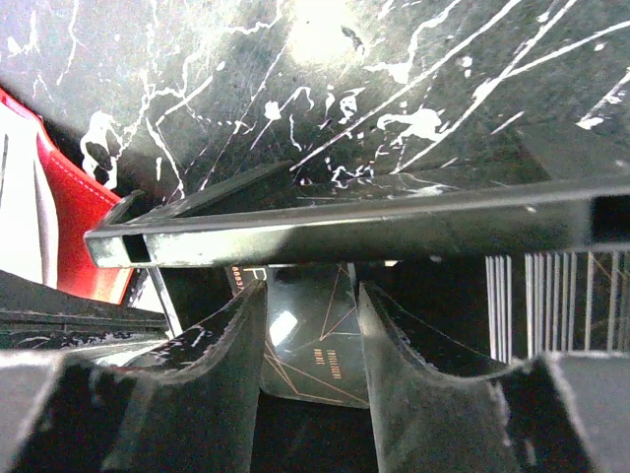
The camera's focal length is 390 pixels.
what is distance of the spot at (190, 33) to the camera 146 mm
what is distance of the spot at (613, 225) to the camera 54 mm
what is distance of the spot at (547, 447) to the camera 33 mm
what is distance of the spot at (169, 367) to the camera 70 mm
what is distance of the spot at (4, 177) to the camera 197 mm
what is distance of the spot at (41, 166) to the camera 178 mm
